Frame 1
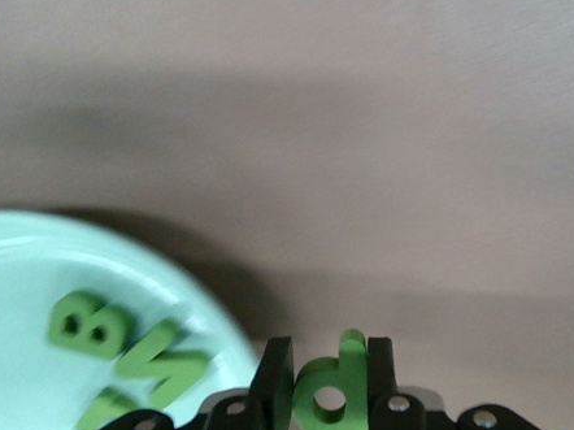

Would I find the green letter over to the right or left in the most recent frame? Left.
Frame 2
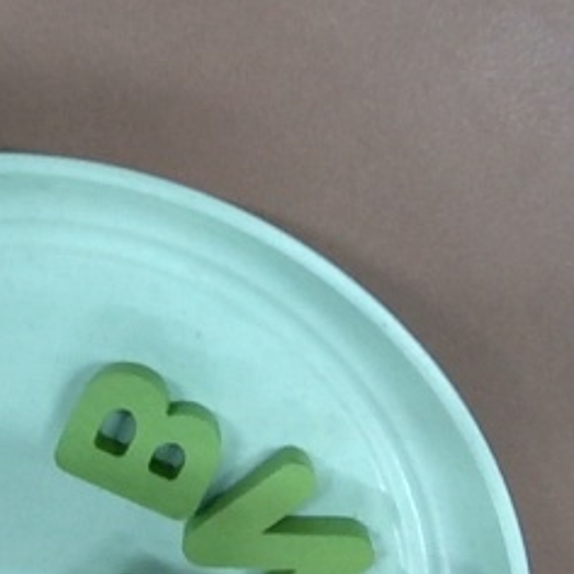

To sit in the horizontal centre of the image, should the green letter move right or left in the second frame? Right.
